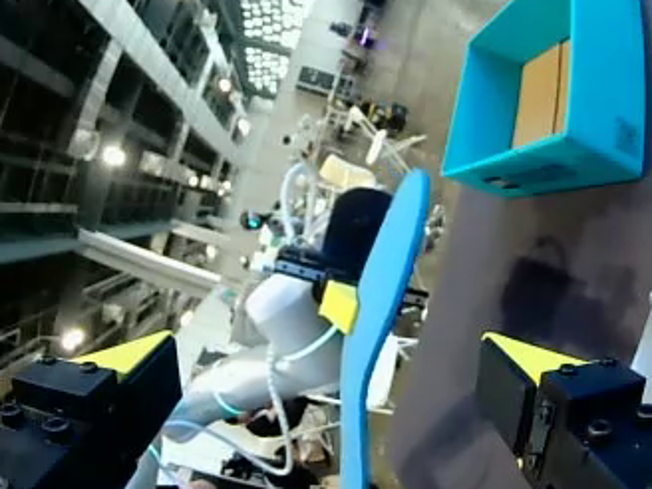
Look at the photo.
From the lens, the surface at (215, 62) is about 23.0 feet away.
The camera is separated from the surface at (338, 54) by 22.0 feet.
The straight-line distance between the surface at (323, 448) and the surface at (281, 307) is 13.2 feet.
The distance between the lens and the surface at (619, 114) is 1.3 feet.
